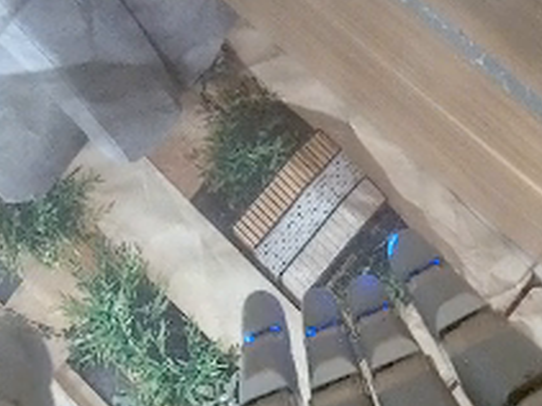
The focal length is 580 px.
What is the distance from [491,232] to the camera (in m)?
0.51

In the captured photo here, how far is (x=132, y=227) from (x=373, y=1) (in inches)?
12.41

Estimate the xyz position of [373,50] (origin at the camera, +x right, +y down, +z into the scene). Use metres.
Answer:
(0.065, -0.083, 0.370)

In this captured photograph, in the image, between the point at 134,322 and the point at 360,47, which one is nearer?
the point at 360,47

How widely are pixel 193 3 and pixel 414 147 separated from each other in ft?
0.81

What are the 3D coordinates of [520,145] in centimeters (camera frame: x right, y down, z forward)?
(13.6, -2.8, 30.9)

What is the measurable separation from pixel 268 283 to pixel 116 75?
23.6 centimetres

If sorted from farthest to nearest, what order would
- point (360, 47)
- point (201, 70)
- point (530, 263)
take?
point (201, 70), point (530, 263), point (360, 47)

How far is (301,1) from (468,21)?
0.17m

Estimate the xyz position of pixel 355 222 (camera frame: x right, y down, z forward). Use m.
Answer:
(0.078, 0.018, 0.520)

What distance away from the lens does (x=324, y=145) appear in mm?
538

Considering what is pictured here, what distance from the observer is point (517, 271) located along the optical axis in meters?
0.50

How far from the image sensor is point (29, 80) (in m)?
0.63

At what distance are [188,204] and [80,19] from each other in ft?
0.68

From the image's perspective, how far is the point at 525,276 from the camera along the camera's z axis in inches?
19.63

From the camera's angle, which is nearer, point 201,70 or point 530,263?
point 530,263

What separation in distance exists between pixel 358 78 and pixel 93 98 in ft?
0.89

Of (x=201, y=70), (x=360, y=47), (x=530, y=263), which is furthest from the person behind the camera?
(x=201, y=70)

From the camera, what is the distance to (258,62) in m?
0.56

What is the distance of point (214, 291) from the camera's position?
1.722 feet

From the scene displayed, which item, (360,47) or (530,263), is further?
(530,263)

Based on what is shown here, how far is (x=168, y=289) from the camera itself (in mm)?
533

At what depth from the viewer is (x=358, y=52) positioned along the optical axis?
1.301ft
